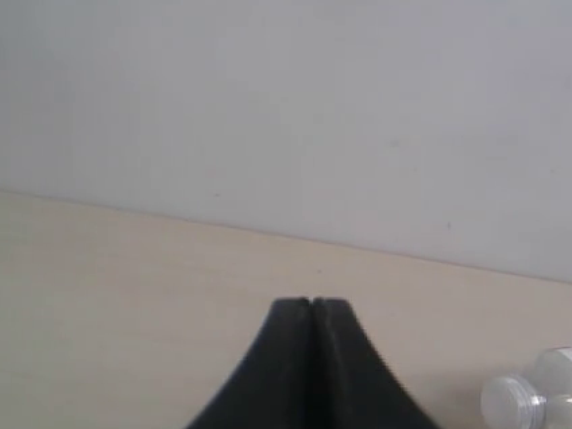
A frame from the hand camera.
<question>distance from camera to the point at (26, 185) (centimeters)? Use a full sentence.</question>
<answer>From the lens, the point at (26, 185) is about 70.0 cm away.</answer>
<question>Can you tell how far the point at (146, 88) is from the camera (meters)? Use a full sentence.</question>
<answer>Seen from the camera, the point at (146, 88) lies at a depth of 0.654 m.</answer>
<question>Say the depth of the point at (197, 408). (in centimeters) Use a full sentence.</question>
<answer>Seen from the camera, the point at (197, 408) lies at a depth of 45.7 cm.</answer>
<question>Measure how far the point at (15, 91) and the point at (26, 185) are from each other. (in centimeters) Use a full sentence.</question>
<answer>Measured point to point, the point at (15, 91) and the point at (26, 185) are 10.0 cm apart.</answer>
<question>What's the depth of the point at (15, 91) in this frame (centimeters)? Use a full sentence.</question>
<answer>The estimated depth of the point at (15, 91) from the camera is 65.6 cm.</answer>
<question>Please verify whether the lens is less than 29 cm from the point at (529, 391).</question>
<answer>no</answer>
